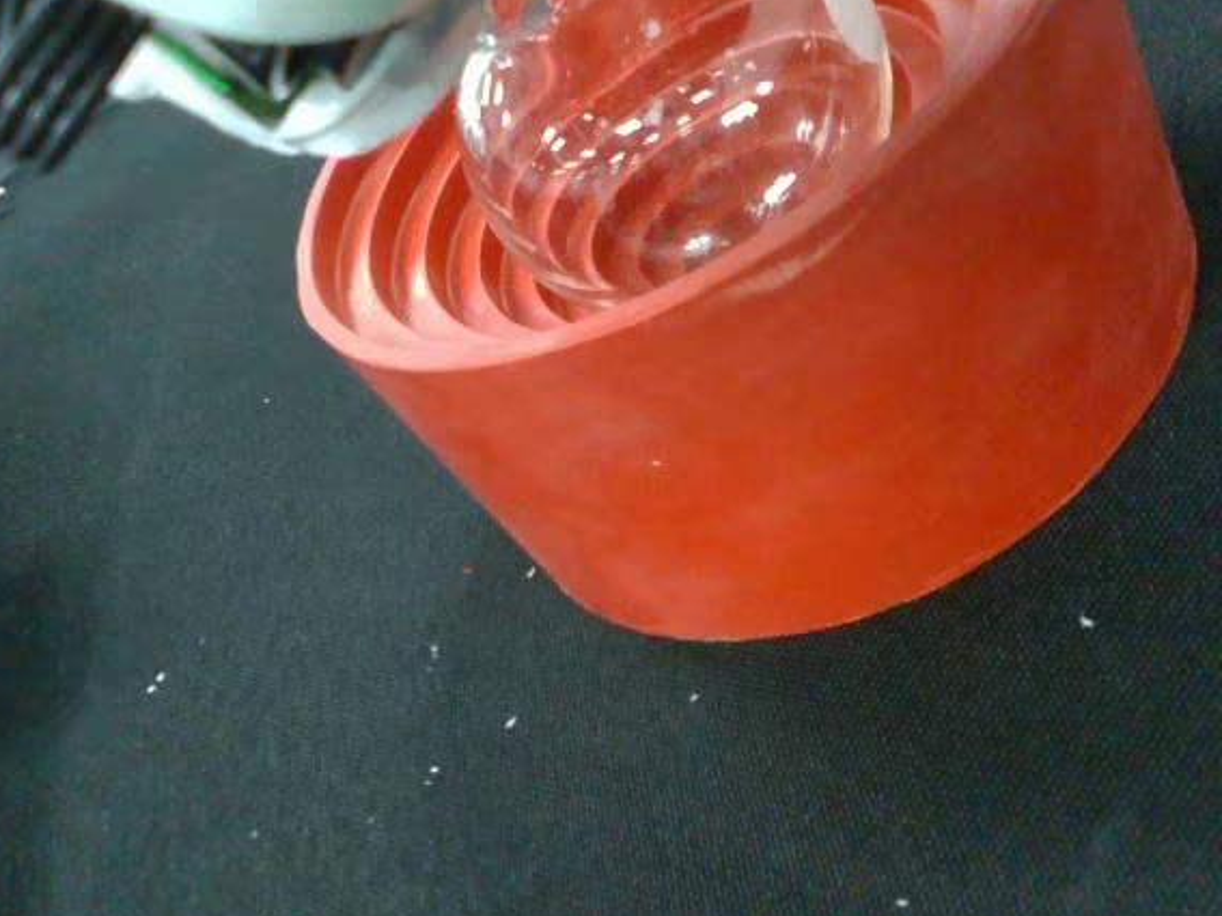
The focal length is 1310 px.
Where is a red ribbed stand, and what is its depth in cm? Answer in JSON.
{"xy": [774, 445], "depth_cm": 12.5}
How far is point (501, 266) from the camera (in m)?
0.168
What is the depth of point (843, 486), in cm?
12.9
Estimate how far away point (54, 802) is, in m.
0.203
